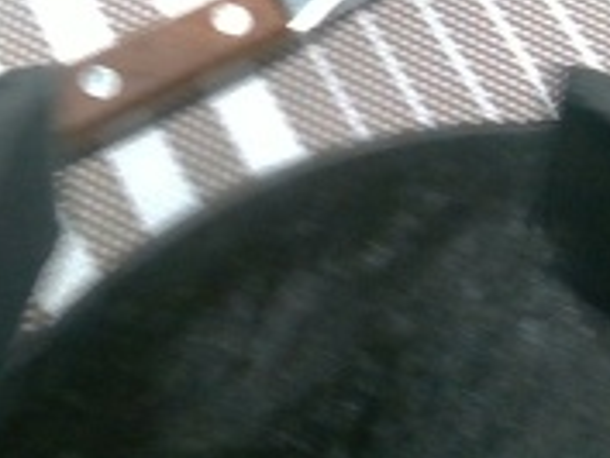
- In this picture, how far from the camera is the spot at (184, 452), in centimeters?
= 11.9
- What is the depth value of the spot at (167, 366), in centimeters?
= 12.0
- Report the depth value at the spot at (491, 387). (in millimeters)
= 128
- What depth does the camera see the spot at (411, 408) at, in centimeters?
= 12.6
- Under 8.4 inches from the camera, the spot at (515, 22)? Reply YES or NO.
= YES
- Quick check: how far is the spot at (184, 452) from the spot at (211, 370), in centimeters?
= 1.3
